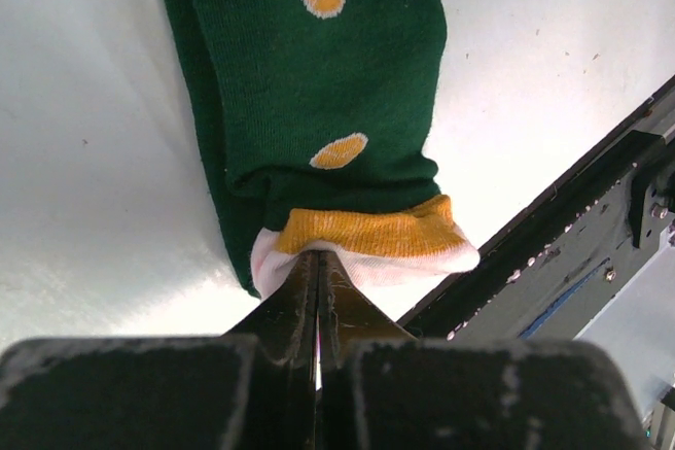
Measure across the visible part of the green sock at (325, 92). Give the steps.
True size ~ 7.8 cm
Edge pixels: (196, 124), (437, 66)
Apparent size = sqrt((437 - 196)**2 + (124 - 66)**2) = 248 px
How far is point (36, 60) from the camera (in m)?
0.100
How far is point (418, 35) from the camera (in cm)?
13.4
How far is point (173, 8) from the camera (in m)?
0.107
